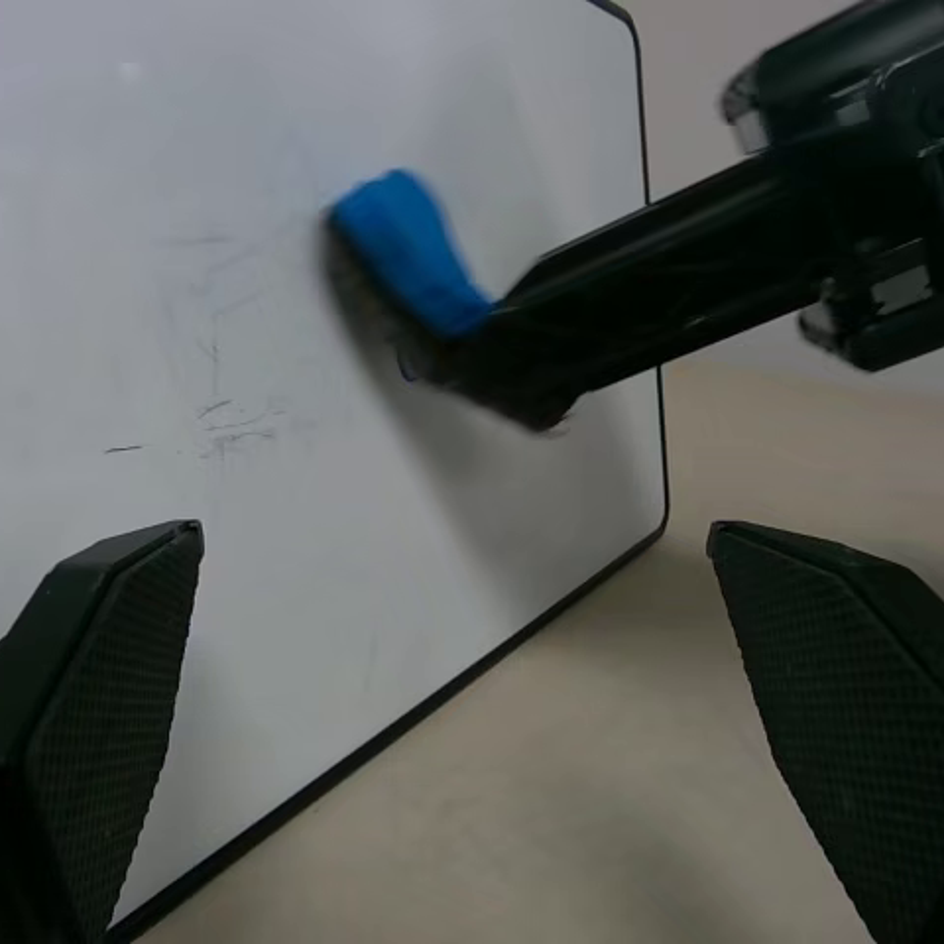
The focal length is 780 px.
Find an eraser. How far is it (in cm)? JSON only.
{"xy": [410, 244], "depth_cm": 15.9}
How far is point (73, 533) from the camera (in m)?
0.127
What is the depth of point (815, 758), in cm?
8.0
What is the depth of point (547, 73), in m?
0.238
